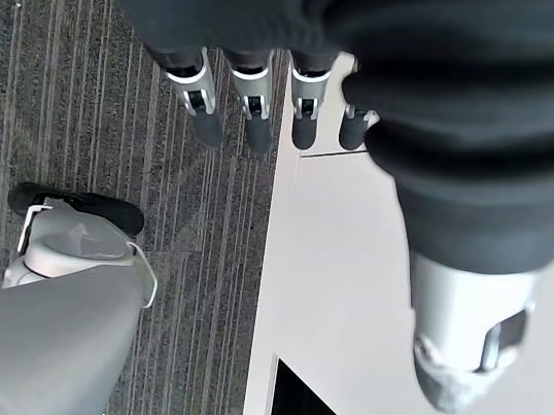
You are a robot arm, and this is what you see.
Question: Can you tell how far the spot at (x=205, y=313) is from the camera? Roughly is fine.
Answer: It's 68 cm away.

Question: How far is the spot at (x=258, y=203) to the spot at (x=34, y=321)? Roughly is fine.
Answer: Somewhere around 57 cm.

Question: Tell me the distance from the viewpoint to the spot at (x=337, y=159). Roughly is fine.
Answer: 55 cm or so.

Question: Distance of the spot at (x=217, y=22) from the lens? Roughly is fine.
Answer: Looks like 7 cm.

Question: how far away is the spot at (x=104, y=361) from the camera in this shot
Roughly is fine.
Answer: It's about 16 cm away.

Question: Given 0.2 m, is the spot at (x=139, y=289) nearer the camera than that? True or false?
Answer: False

